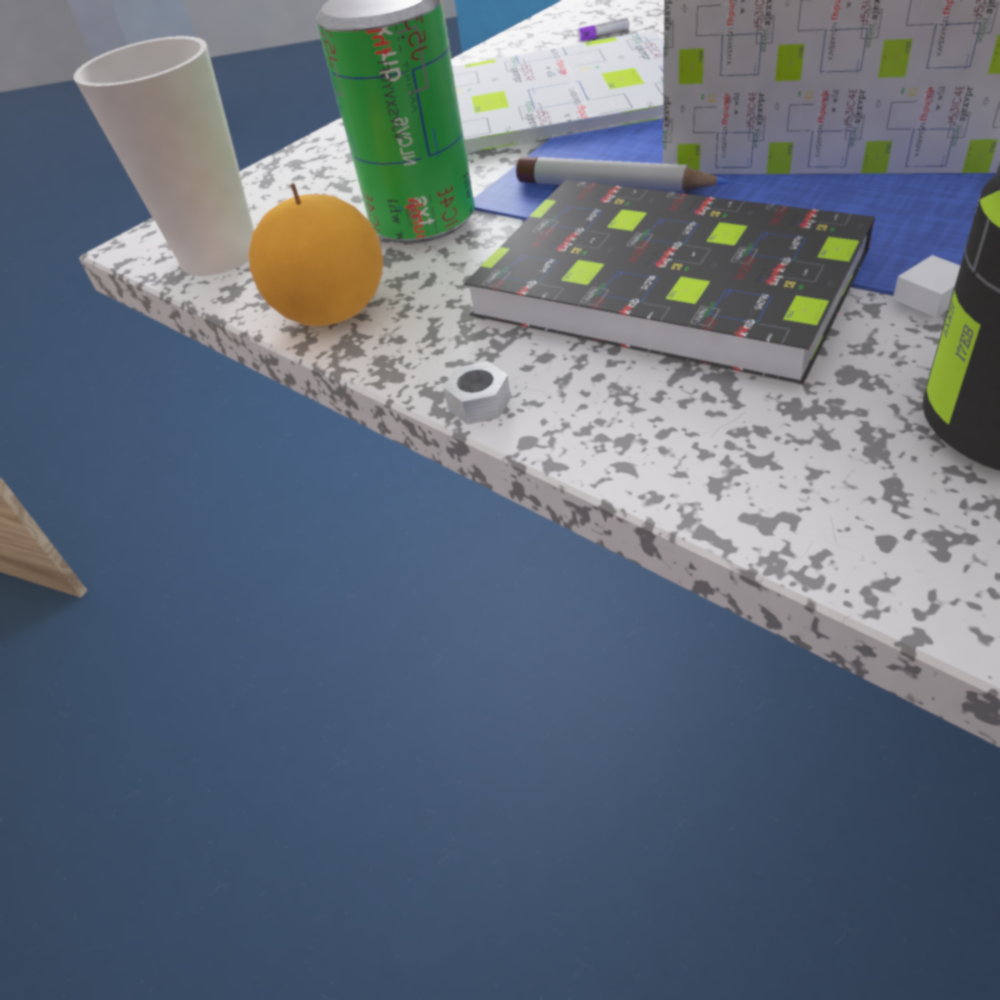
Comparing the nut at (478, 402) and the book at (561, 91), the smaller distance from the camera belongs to the nut.
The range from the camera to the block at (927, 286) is 382 mm.
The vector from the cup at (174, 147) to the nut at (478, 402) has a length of 234 mm.
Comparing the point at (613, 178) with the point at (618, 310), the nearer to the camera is the point at (618, 310).
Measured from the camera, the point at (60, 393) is 1649 mm away.
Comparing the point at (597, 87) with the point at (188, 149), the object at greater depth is the point at (597, 87).
